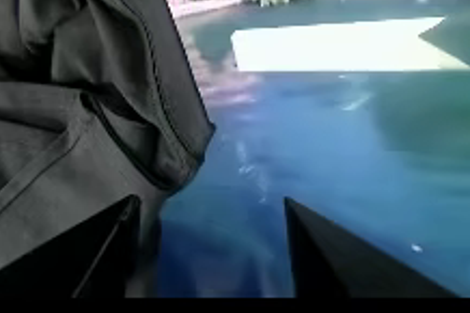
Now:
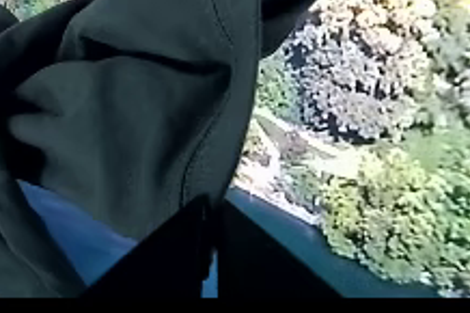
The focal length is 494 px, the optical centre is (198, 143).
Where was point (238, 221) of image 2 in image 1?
on the gripper
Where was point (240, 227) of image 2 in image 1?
on the gripper
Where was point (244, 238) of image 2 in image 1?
on the gripper
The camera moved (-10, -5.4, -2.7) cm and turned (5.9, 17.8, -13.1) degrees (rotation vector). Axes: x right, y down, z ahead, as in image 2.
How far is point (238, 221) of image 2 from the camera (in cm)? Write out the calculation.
Match in image 1: it moves with the camera, so can't triangulate
Estimated depth ~ 14.0 cm
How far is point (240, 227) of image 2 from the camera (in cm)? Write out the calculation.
Match in image 1: it moves with the camera, so can't triangulate
Estimated depth ~ 13.5 cm
